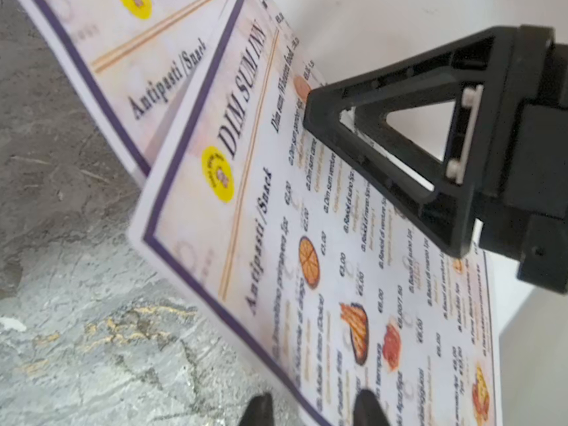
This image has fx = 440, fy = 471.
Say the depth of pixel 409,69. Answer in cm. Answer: 13.8
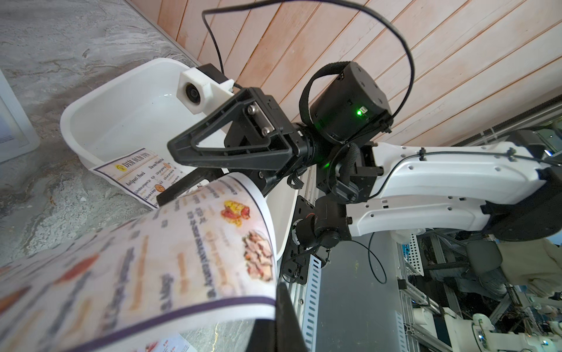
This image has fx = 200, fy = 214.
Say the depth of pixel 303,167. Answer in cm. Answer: 21.6
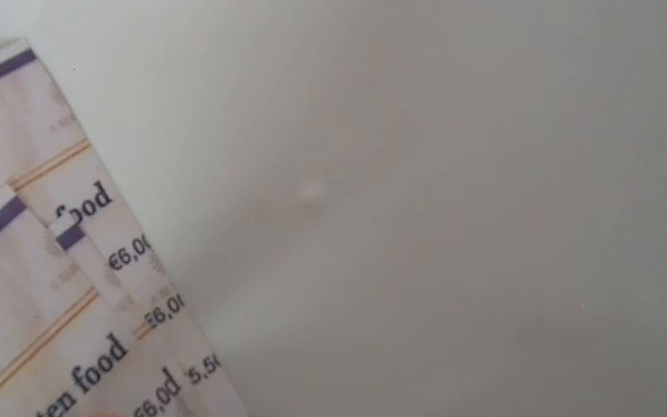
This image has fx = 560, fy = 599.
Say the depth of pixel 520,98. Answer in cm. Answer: 8.5
